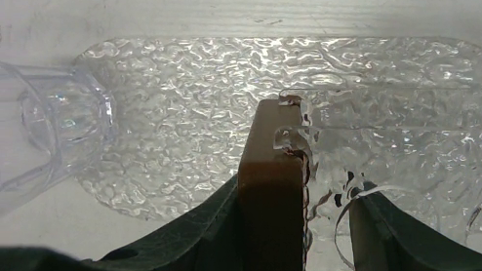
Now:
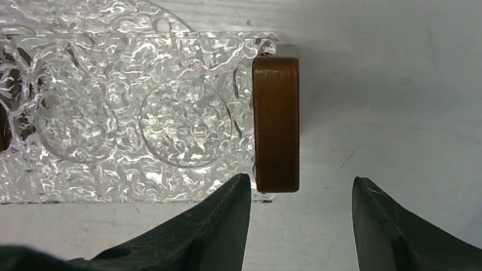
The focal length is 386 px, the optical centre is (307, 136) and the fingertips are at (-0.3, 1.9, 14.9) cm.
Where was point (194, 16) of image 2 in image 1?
out of view
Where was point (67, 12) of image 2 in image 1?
[381, 57]
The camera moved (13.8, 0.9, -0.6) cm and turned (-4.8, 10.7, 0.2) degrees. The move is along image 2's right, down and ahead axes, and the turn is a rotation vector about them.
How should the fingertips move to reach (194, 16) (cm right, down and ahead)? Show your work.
Match in image 1: out of view, so can't triangulate
Depth ≈ 22.0 cm
Right of the camera = (x - centre x) · depth / focal length = (194 - 307) · 22.0 / 386 = -6.4 cm
Down from the camera = (y - centre y) · depth / focal length = (16 - 136) · 22.0 / 386 = -6.8 cm
From the fingertips = (right, down, depth) - fingertips = (-6.4, -6.8, 22.0) - (-0.3, 1.9, 14.9) = (-6.1, -8.7, 7.1) cm
Between the fingers? no
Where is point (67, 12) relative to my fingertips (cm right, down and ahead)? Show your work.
Match in image 1: (381, 57)
Lens distortion: small
With the camera's turn undone = (381, 57) rotated by (4.8, -10.7, -0.2) degrees = (308, 24)
Parallax in x = 308 - 67 = 241 px
Pixels from centre = 308 - 307 = 1 px
Depth = (focal length · move right - pixels from centre · move ahead) / parallax = (386 · 13.8 - 1 · (-0.6)) / 241 = (5326.8 - (-0.6)) / 241 = 5327.4 / 241 = 22.1 cm
Right of the camera ≈ -13.9 cm
Down from the camera ≈ -7.2 cm
From the fingertips = (right, down, depth) - fingertips = (-13.9, -7.2, 22.1) - (-0.3, 1.9, 14.9) = (-13.6, -9.1, 7.2) cm
Between the fingers? no
